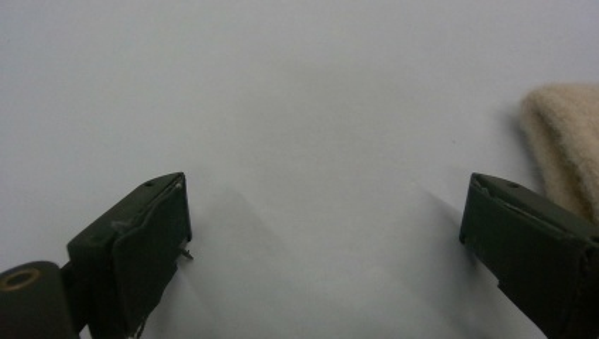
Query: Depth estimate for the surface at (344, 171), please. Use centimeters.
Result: Approx. 11.6 centimeters.
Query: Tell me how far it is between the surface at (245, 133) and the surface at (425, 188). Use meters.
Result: Approx. 0.073 meters.
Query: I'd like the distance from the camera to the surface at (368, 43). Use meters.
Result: Approx. 0.146 meters.
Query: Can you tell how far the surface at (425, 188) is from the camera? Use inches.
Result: Approx. 4.5 inches.
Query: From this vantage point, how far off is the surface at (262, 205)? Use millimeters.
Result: Approx. 111 millimeters.
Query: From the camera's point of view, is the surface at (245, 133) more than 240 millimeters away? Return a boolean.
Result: False
